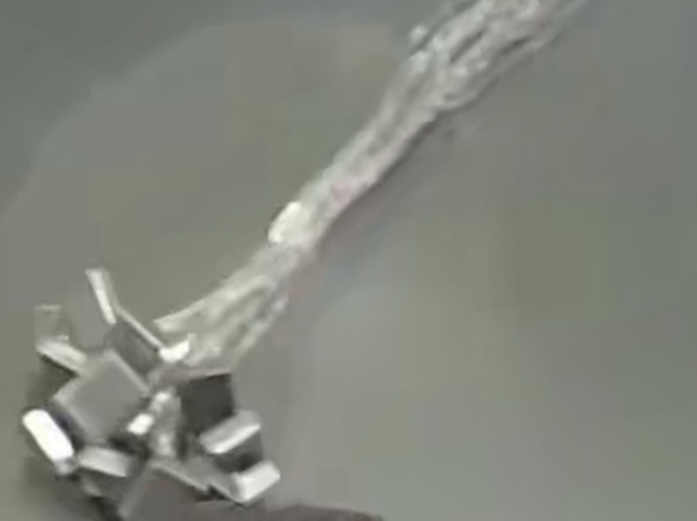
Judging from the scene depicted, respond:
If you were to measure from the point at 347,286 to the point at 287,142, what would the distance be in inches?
4.97

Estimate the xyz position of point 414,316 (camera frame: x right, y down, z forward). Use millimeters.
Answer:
(34, 30, 686)

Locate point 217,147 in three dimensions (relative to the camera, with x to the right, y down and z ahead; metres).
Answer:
(-0.078, -0.068, 0.781)

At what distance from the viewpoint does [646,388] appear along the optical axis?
67.0 cm

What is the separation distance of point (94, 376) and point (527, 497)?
9.28 inches

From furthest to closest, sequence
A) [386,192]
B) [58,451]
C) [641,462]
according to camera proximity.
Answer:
[386,192] → [641,462] → [58,451]

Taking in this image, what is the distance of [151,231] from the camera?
29.69 inches

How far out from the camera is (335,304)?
0.69 m

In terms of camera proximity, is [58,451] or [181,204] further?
[181,204]

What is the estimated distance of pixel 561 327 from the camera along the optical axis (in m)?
0.69

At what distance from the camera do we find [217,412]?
1.914 feet

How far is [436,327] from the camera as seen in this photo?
68.6cm

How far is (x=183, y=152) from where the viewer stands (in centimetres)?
77.7

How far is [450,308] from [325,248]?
78 millimetres

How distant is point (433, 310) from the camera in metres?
0.69

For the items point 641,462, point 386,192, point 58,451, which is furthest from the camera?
point 386,192

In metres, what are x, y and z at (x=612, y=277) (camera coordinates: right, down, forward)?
(0.140, 0.009, 0.697)

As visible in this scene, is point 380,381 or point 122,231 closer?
point 380,381

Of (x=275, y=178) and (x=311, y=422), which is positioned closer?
(x=311, y=422)

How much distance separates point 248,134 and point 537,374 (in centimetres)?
23.5

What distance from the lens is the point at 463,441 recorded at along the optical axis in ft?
2.21

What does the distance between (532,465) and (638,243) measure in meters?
0.14

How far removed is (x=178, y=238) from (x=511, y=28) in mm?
240
